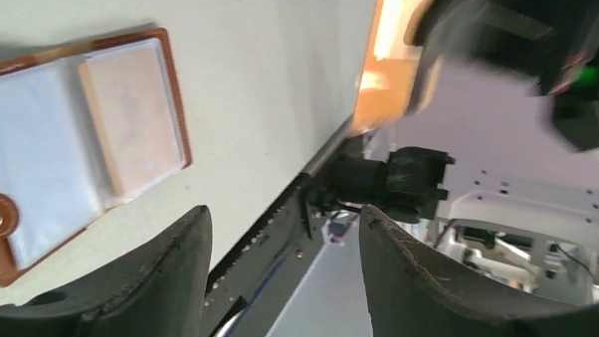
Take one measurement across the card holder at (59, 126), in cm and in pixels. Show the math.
Physical span ≈ 10.2 cm
Edges: (24, 58), (67, 241)
Span in pixels = √((67 − 24)² + (241 − 58)²) = 188 px
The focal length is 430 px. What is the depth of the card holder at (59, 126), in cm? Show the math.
Depth = focal length × physical span / span in pixels = 430 × 10.2 / 188 = 23.3 cm
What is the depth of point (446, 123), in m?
0.812
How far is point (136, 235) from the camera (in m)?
0.305
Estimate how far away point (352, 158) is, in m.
0.592
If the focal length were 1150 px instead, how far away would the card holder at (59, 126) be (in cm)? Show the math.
Depth = focal length × physical span / span in pixels = 1150 × 10.2 / 188 = 62.4 cm
